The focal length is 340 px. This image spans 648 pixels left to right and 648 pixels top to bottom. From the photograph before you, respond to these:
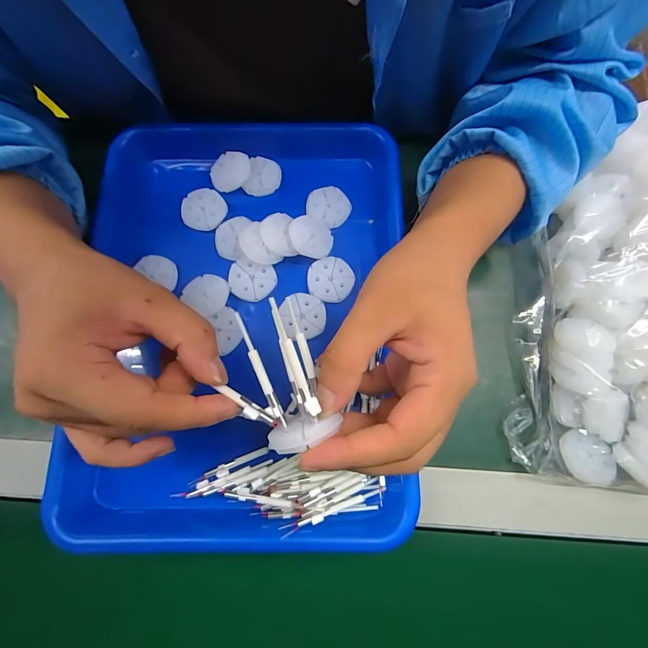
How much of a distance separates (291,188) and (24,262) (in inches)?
7.92

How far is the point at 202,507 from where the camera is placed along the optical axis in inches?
9.99

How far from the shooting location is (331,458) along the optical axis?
0.524 feet

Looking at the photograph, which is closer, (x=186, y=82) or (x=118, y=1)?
(x=118, y=1)

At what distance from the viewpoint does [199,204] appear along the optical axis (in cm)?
30.1

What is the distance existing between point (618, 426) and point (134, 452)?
13.07 inches

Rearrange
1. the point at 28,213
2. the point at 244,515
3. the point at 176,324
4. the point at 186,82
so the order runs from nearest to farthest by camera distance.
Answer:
the point at 176,324 → the point at 28,213 → the point at 244,515 → the point at 186,82

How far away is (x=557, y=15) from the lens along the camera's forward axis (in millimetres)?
203

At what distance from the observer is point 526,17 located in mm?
207

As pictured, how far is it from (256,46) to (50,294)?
0.831 feet

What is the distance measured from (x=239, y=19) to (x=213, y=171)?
116mm

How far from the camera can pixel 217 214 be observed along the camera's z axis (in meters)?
0.30

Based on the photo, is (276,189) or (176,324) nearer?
(176,324)

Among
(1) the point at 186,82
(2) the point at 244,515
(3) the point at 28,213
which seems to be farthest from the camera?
(1) the point at 186,82

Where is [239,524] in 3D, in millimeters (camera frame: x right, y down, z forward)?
(-62, 146, 253)

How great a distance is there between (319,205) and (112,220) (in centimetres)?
17.6

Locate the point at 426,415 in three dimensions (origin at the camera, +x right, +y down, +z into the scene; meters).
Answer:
(0.047, 0.042, 0.158)

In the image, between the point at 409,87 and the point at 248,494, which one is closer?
the point at 248,494

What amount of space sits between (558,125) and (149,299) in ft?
0.88

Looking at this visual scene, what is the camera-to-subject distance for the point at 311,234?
0.29m

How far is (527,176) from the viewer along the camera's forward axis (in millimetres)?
218

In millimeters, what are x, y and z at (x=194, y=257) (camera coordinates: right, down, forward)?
(-123, -63, 332)

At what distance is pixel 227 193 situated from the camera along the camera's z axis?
306 millimetres
